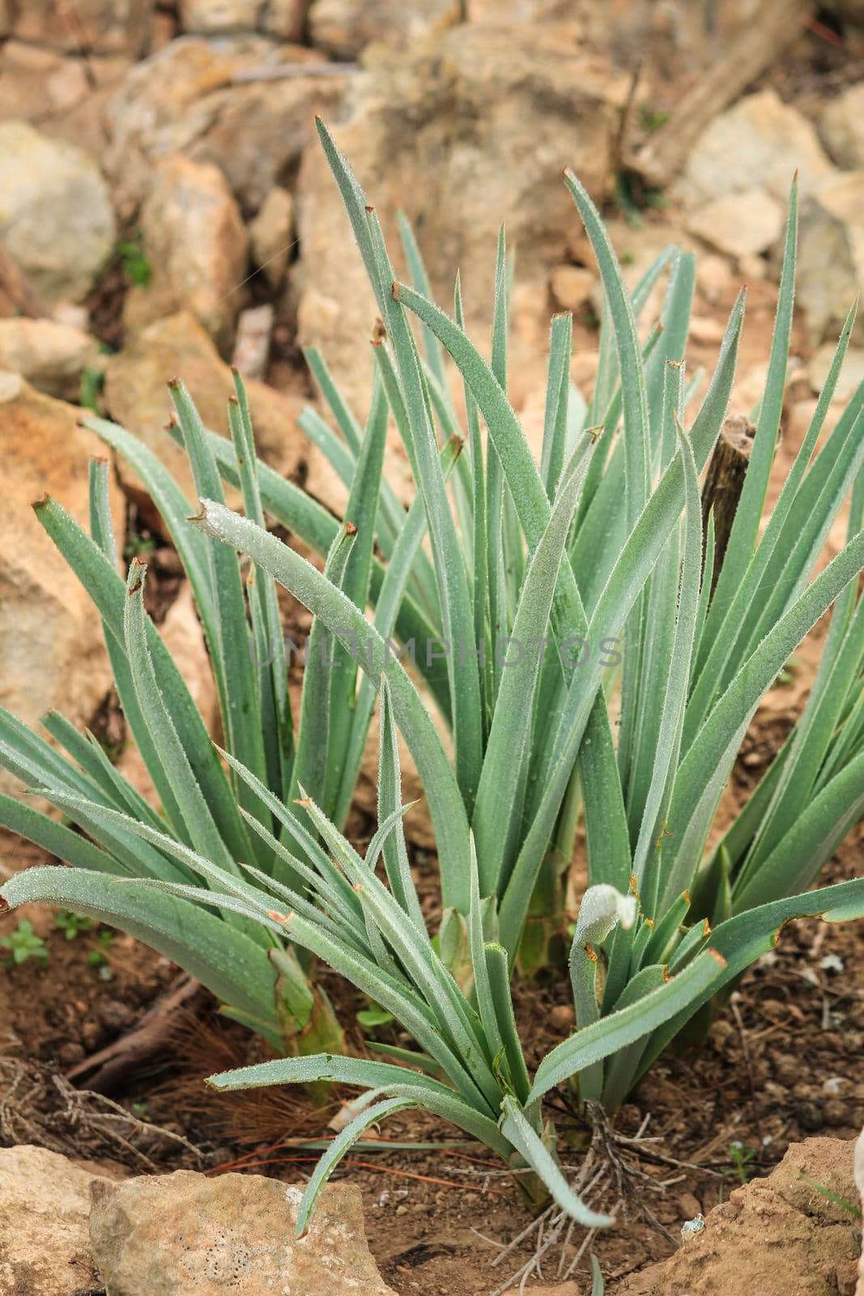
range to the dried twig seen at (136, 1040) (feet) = 3.9
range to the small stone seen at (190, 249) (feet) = 5.4
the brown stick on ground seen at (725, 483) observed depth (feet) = 3.8
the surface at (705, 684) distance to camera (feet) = 3.4
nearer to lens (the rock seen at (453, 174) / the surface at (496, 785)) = surface at (496, 785)
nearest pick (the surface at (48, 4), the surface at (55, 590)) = surface at (55, 590)
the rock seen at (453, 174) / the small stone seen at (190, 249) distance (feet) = 0.9
